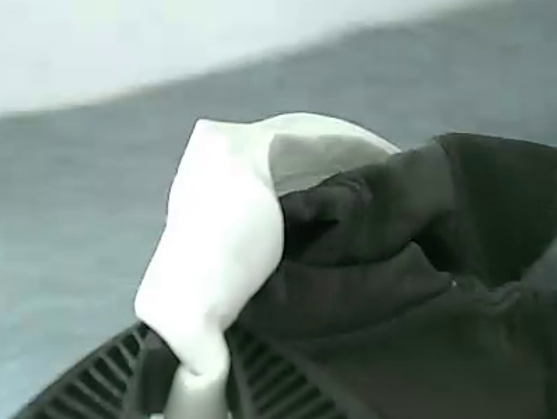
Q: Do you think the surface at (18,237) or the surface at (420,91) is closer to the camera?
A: The surface at (420,91).
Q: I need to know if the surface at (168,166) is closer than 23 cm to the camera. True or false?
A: False.
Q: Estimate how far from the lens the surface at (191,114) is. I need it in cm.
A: 47.0 cm.
